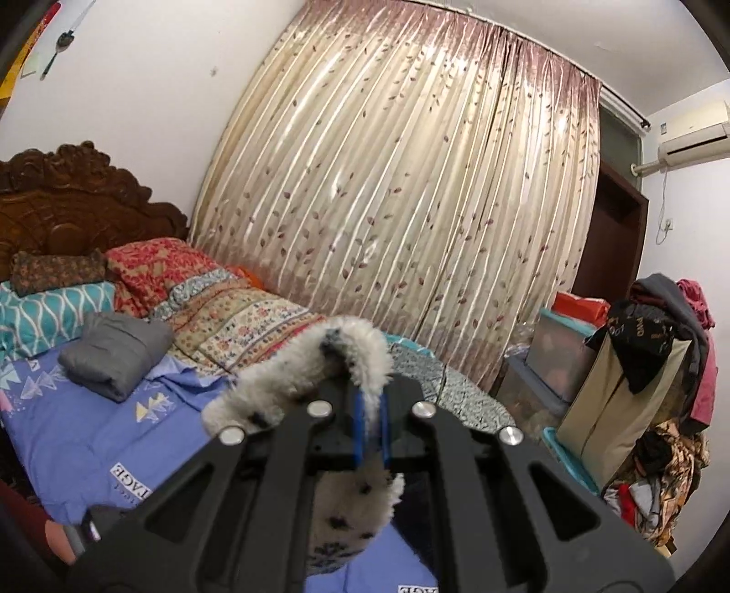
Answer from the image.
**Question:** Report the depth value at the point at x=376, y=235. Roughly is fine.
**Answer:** about 1.41 metres

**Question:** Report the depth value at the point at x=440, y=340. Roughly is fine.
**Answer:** about 1.44 metres

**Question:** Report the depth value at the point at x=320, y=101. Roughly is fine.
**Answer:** about 1.35 metres

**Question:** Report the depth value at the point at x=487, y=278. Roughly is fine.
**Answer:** about 1.35 metres

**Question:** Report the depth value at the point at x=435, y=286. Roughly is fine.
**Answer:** about 1.39 metres

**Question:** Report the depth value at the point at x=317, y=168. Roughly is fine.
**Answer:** about 1.40 metres

